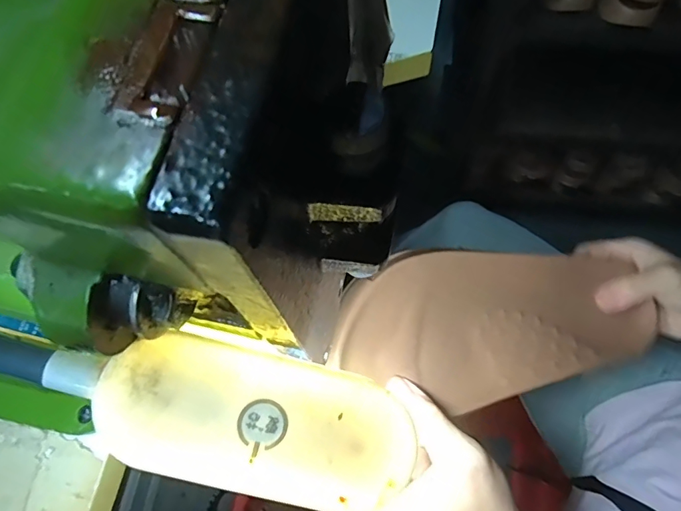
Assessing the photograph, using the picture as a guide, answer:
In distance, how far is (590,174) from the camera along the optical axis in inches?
38.15

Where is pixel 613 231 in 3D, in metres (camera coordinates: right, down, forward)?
(0.662, -0.059, 1.130)

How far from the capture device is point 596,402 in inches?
19.39

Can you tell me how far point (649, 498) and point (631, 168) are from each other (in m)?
0.770

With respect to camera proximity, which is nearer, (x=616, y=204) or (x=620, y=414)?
(x=620, y=414)

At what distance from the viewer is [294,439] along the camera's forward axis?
0.384 feet

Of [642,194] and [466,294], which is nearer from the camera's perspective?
[466,294]

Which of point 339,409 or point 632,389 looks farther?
point 632,389

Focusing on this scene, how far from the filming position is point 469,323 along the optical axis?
306 mm

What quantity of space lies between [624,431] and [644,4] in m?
0.581

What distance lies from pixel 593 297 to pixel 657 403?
0.556ft

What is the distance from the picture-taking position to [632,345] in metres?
0.365

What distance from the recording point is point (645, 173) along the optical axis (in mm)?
949

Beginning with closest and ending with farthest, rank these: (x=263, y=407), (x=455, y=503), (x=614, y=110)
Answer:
(x=263, y=407), (x=455, y=503), (x=614, y=110)

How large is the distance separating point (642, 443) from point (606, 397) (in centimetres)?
8.1

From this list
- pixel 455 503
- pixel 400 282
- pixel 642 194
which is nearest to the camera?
pixel 455 503

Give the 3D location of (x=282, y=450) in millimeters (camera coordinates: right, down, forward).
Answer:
(-14, 49, 116)

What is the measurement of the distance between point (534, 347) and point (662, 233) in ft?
3.351

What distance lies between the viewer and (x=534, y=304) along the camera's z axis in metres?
0.326

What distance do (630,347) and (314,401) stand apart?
341mm

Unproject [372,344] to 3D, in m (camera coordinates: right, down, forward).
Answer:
(0.018, 0.052, 0.271)

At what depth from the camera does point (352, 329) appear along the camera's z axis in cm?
26.5

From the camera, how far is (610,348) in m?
0.359
